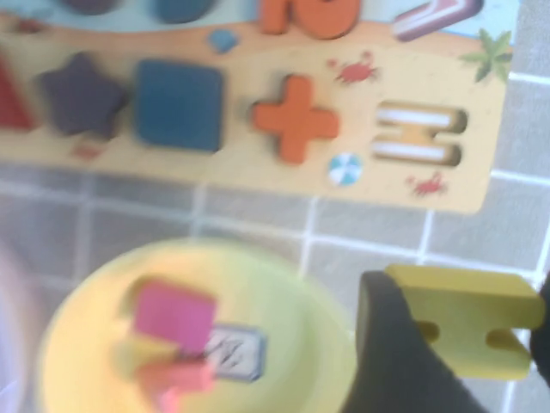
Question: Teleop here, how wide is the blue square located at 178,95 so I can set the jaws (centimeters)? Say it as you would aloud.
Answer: three centimetres

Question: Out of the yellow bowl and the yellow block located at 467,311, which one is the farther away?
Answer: the yellow bowl

